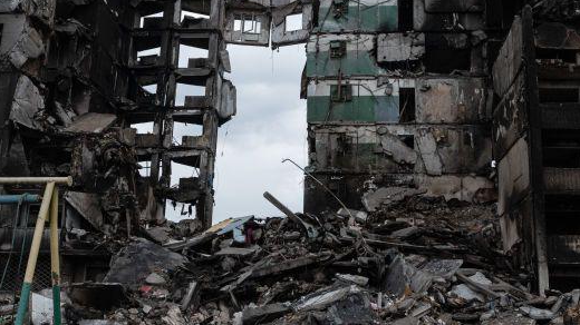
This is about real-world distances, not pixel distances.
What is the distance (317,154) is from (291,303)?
16950 millimetres

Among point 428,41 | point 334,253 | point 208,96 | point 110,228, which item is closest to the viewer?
point 334,253

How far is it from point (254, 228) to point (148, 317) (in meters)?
7.84

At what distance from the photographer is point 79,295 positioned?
18.8 meters

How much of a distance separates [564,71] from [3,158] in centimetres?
2483

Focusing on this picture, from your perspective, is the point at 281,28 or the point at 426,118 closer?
the point at 426,118

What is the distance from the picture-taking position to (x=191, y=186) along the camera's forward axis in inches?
1573

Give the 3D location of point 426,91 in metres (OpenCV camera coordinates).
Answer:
(7.25, -3.75, 33.71)

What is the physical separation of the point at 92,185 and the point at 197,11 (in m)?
18.9

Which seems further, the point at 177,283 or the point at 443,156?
the point at 443,156

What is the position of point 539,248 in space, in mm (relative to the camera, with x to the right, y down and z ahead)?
(9246, 3208, 23493)

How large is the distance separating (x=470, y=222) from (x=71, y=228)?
18.1 metres

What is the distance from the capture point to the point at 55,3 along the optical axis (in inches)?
1308

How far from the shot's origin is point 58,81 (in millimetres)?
33868

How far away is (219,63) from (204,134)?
5.29m

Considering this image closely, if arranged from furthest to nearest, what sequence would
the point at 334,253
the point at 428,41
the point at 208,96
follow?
the point at 208,96 > the point at 428,41 > the point at 334,253

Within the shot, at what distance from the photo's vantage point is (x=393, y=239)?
22.5m

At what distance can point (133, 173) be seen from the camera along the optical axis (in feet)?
100

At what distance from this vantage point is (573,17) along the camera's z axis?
1057 inches

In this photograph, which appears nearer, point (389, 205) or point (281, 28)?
point (389, 205)

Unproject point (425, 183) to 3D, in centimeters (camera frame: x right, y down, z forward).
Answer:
(685, 105, 3210)

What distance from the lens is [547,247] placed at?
23.8 m

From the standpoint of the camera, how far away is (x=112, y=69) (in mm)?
39988
